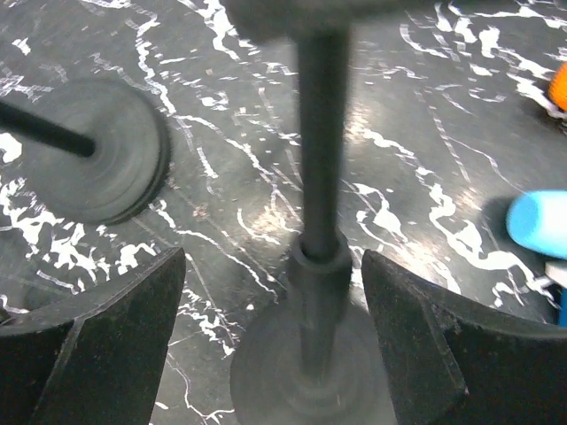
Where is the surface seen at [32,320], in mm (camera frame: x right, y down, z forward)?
(-52, 22, 72)

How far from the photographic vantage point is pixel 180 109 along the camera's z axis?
0.896 ft

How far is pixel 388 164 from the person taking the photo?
0.262 meters

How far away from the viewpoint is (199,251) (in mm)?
268

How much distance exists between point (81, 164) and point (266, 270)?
15.9 cm

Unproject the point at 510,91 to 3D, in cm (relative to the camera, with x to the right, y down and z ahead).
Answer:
(17.6, -9.3, 25.8)

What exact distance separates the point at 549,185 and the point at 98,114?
1.114 ft

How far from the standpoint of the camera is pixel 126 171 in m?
0.255

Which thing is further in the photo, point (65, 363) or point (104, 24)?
point (104, 24)

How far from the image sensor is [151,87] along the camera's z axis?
0.275 m

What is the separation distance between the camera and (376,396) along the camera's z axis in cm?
24.9

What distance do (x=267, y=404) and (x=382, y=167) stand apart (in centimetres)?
19.5

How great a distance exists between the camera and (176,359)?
266mm

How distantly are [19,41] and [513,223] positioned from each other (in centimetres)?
40.8

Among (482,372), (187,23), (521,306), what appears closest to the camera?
(482,372)

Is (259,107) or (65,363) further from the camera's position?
(259,107)

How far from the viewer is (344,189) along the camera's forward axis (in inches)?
10.36
